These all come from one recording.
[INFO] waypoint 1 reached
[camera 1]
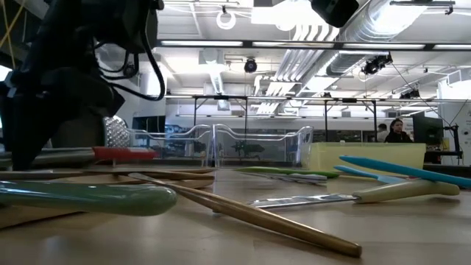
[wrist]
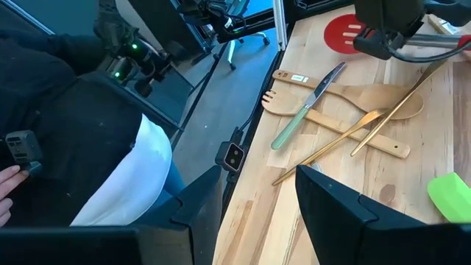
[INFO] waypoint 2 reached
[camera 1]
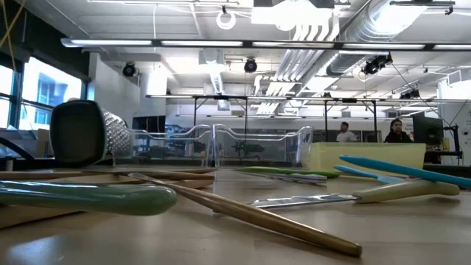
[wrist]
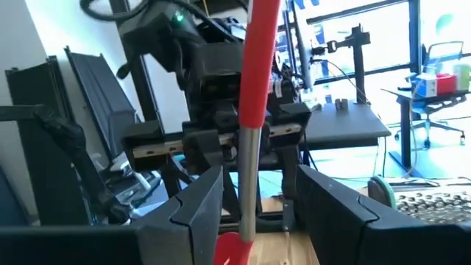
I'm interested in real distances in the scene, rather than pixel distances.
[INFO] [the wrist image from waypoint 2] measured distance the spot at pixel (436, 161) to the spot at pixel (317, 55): 2.26 m
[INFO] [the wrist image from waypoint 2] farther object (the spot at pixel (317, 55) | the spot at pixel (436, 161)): the spot at pixel (436, 161)
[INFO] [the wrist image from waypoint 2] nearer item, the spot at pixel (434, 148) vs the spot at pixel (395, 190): the spot at pixel (395, 190)
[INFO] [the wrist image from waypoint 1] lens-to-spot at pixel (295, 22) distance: 0.64 m
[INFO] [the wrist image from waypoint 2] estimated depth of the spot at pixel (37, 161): 2.51 m
